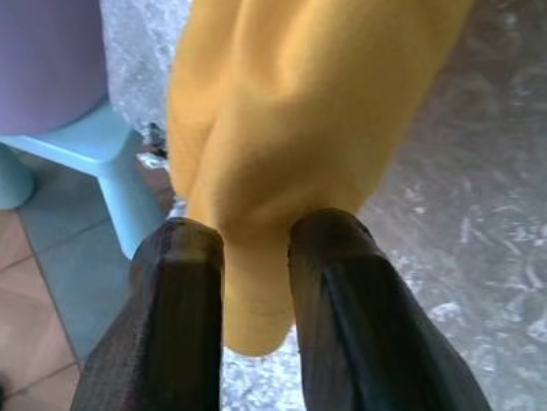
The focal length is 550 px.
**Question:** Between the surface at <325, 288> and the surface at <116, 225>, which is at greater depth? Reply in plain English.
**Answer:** The surface at <116, 225>.

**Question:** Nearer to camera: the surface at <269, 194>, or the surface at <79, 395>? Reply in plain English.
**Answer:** The surface at <79, 395>, I think.

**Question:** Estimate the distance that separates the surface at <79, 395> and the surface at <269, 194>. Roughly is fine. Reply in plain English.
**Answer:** Around 44 mm, point to point.

